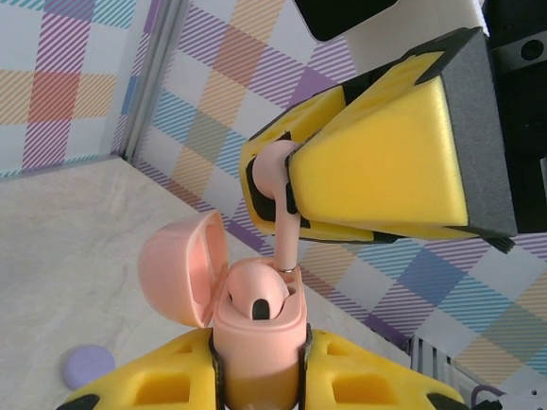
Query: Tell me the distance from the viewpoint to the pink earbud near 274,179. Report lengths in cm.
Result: 9.2 centimetres
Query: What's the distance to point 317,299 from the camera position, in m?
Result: 0.688 metres
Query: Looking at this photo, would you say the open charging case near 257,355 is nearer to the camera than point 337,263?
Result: Yep
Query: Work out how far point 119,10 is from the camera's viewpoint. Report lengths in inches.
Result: 25.2 inches
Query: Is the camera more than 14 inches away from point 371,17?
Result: Nope
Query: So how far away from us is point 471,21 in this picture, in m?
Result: 0.139 metres
